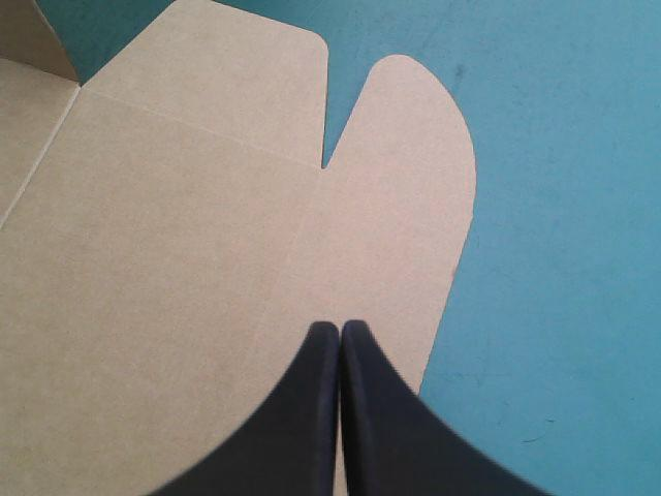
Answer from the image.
**Which is closer to where the photo was taken from, the spot at [447, 436] or the spot at [480, 127]?**
the spot at [447, 436]

**Which is closer to where the photo was taken from, the spot at [312, 367] or the spot at [518, 271]?**
the spot at [312, 367]

**Which is closer to where the photo was taken from, the spot at [124, 102] or the spot at [520, 399]?**
the spot at [520, 399]

